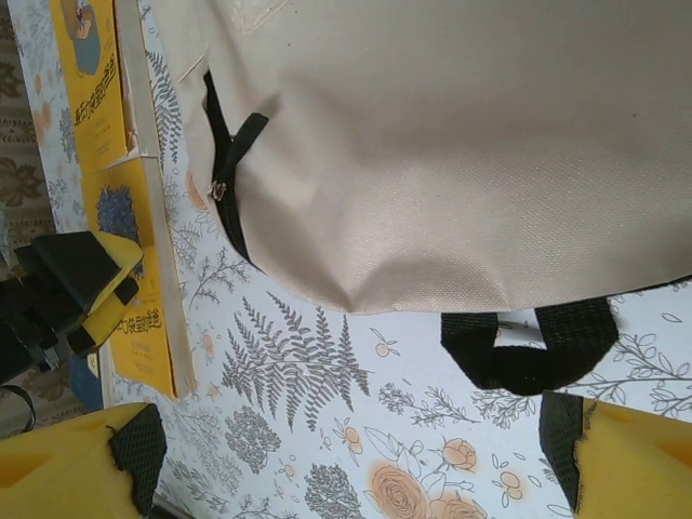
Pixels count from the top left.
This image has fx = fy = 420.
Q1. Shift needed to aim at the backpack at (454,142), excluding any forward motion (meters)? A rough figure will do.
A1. 0.04 m right, then 0.05 m up

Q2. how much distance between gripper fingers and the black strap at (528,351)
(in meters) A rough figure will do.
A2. 0.11 m

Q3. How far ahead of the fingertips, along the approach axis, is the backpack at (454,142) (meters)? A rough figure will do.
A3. 0.09 m

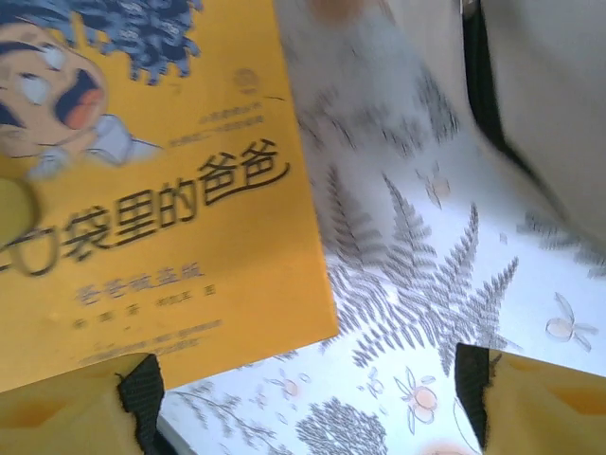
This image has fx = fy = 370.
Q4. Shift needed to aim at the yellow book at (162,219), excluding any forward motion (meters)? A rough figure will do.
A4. 0.05 m left, then 0.02 m up

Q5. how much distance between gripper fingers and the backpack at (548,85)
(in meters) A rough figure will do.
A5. 0.12 m

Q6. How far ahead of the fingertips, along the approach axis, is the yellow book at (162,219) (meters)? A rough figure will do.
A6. 0.05 m

